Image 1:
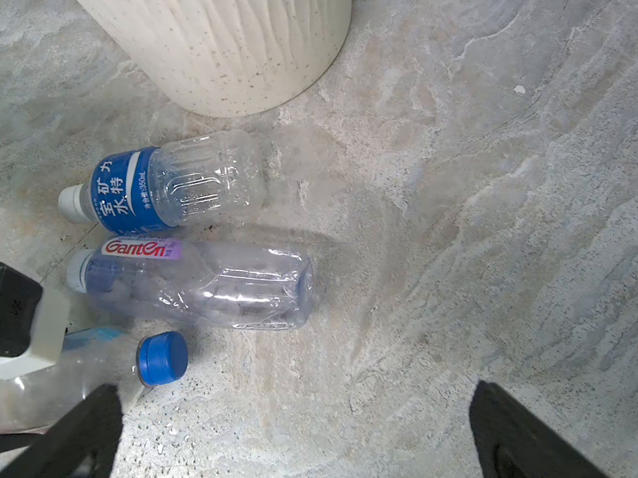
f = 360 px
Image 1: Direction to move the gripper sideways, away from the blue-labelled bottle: right.
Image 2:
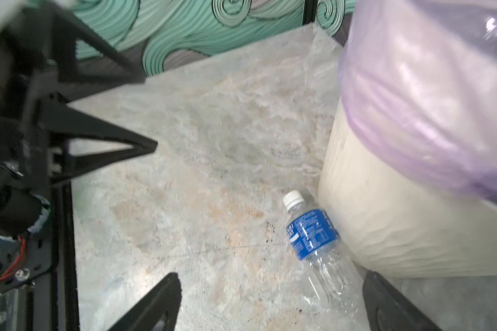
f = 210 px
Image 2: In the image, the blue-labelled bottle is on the right.
